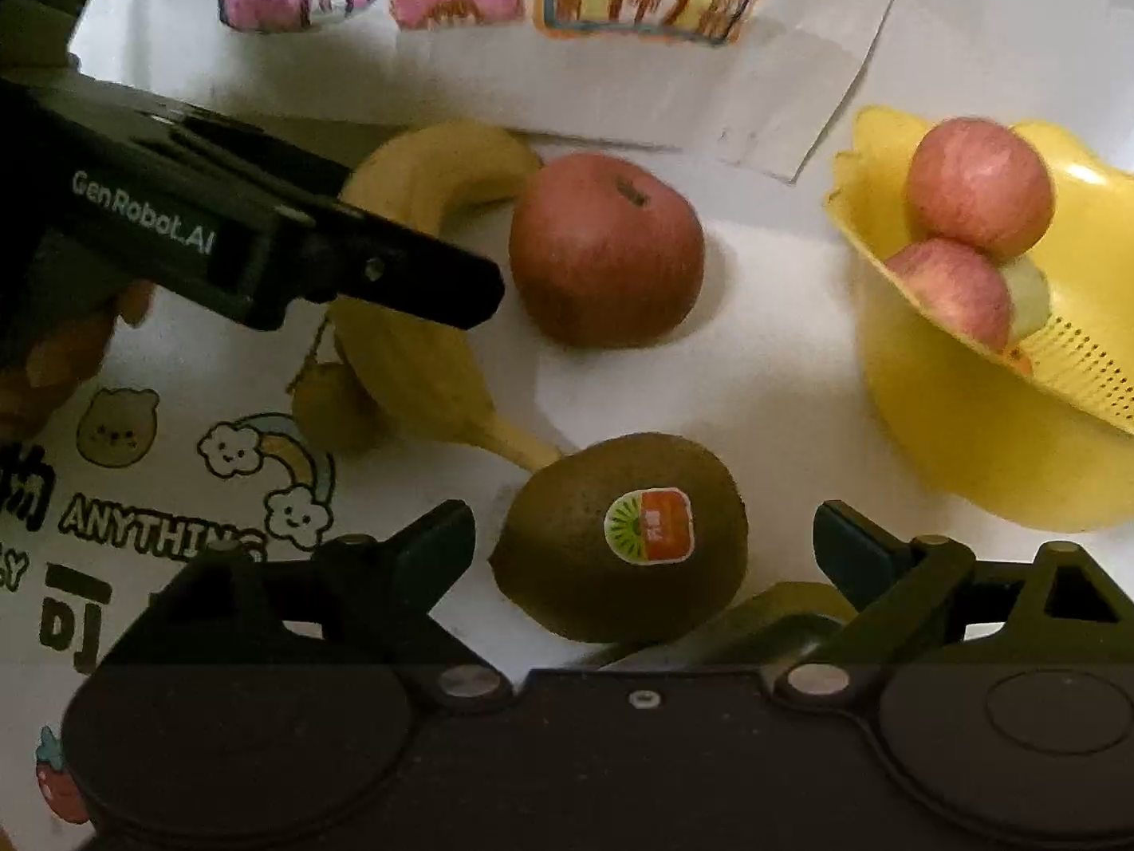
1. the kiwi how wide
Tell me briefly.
The kiwi: about 6.4 centimeters.
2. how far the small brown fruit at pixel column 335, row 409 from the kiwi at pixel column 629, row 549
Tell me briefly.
About 9.6 centimeters apart.
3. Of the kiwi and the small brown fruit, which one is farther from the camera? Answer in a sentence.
The small brown fruit is farther.
